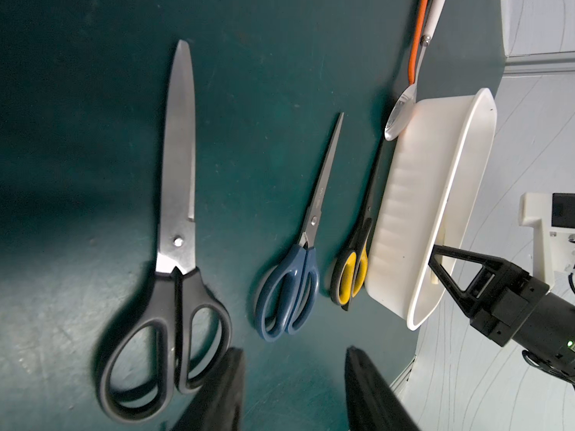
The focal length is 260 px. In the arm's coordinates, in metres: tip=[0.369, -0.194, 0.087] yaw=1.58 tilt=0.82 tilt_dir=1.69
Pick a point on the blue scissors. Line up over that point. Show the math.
Blue scissors: pixel (296, 272)
Where the gripper would land: (204, 284)
Gap right in the picture ≈ 0.069 m
Gap up in the picture ≈ -0.025 m (as if seen from straight overhead; perspective puts the point's pixel above the landing spot)
Picture right, in the arm's axes = (cos(yaw), sin(yaw)) = (cos(1.58), sin(1.58)) = (-0.009, 1.000)
Picture up, in the arm's axes = (-sin(yaw), cos(yaw)) = (-1.000, -0.009)
Move = gap right * picture right + gap up * picture up = 0.069 * (-0.009, 1.000) + (-0.025) * (-1.000, -0.009) = (0.024, 0.069) m
Goal = tip + move = (0.369, -0.194) + (0.024, 0.069) = (0.393, -0.125) m
Length of the move = sqrt(0.024^2 + 0.069^2) = 0.073 m
Lined up already (within 0.02 m)? 0.073 >= 0.02, so no
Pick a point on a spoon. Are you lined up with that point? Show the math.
Spoon: pixel (401, 113)
Where the gripper would land: (204, 284)
Gap right in the picture ≈ 0.212 m
Gap up in the picture ≈ 0.075 m
Picture right, in the arm's axes = (cos(yaw), sin(yaw)) = (cos(1.58), sin(1.58)) = (-0.009, 1.000)
Picture up, in the arm's axes = (-sin(yaw), cos(yaw)) = (-1.000, -0.009)
Move = gap right * picture right + gap up * picture up = 0.212 * (-0.009, 1.000) + 0.075 * (-1.000, -0.009) = (-0.077, 0.211) m
Goal = tip + move = (0.369, -0.194) + (-0.077, 0.211) = (0.292, 0.017) m
Length of the move = sqrt((-0.077)^2 + 0.211^2) = 0.225 m
Lined up (within 0.02 m)? 0.225 >= 0.02, so no
